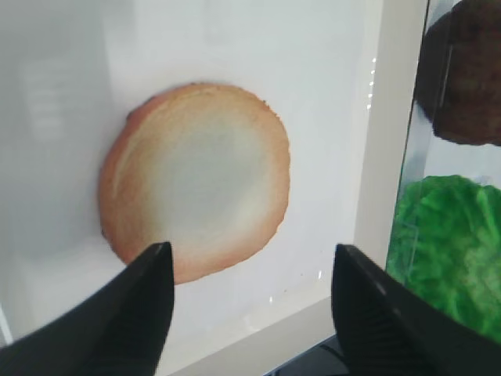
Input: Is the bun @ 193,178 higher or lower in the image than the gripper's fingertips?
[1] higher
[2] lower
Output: 1
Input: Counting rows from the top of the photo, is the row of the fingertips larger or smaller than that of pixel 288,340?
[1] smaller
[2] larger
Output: 1
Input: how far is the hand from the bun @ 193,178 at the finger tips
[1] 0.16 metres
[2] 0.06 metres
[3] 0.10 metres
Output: 2
